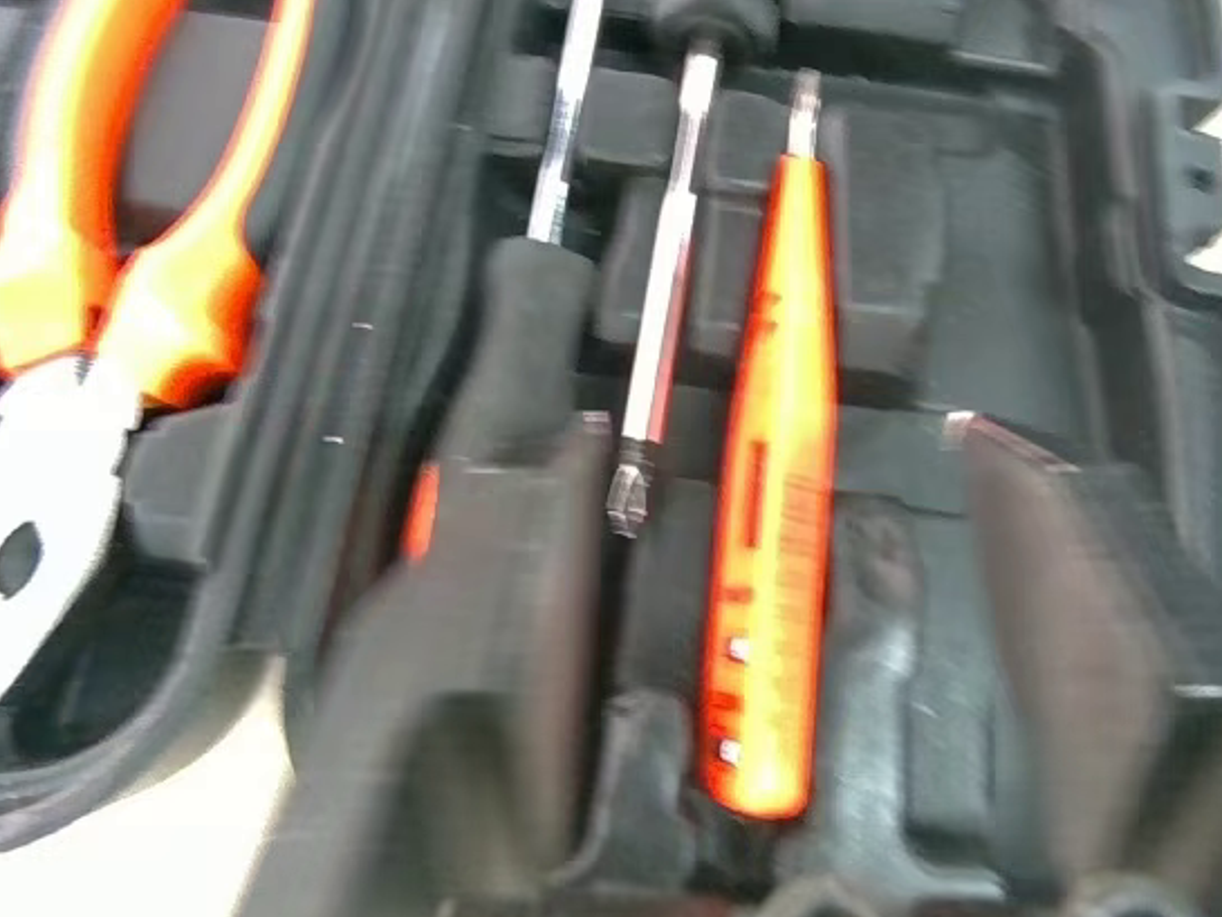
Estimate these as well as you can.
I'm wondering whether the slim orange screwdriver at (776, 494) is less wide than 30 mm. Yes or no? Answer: Yes.
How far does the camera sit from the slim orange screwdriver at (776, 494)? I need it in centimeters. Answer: Approx. 13.2 cm.
